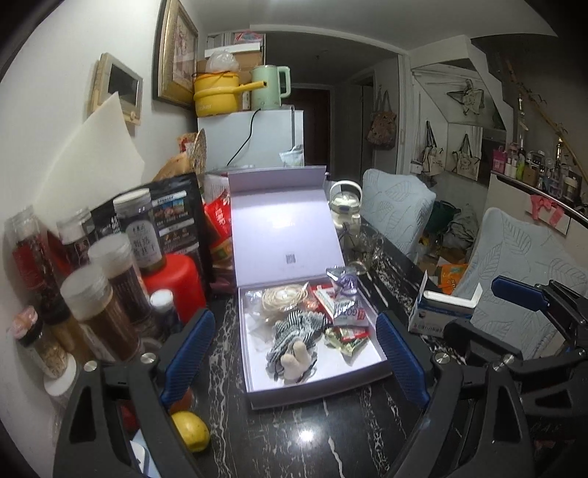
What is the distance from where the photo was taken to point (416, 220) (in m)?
0.625

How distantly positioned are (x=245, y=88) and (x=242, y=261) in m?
0.814

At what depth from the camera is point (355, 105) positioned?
2.757 meters

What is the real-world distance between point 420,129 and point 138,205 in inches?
88.66

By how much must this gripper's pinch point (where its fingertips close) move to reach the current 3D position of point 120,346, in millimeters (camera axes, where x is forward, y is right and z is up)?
(43, -185, -70)

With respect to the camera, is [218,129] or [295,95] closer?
[218,129]

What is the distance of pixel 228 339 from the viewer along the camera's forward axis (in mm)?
374

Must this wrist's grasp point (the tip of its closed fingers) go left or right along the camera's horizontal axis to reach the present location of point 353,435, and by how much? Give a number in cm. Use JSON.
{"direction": "right", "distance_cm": 8.1}

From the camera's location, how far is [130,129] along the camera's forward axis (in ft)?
1.425

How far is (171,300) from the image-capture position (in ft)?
0.846

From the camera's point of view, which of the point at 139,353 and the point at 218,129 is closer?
the point at 139,353

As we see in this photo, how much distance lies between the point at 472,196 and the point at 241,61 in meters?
2.217

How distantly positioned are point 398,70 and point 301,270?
7.004ft

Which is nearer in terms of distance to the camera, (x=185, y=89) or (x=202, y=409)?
(x=202, y=409)

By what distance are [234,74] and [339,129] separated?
3.008m

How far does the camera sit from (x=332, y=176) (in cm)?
386.8

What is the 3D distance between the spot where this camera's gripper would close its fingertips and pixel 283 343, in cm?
20.4

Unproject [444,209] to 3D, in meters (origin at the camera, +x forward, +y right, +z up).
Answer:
(1.765, 1.436, 0.367)

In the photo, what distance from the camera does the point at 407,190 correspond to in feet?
2.404

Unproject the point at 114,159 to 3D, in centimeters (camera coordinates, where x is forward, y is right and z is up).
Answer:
(35.5, -39.6, 19.7)

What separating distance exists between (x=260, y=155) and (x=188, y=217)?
0.731 m

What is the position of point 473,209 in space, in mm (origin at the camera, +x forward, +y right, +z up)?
(1635, 1742, 381)

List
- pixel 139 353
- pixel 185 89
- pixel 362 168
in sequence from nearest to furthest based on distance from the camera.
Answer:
pixel 139 353
pixel 185 89
pixel 362 168

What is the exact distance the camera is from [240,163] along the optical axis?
1004 millimetres

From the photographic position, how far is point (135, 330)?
0.210 meters

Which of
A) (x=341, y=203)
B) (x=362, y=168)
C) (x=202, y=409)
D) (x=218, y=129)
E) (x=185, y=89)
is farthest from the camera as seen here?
(x=362, y=168)

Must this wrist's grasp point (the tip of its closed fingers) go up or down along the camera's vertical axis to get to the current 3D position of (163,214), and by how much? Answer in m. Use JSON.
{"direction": "up", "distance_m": 0.095}
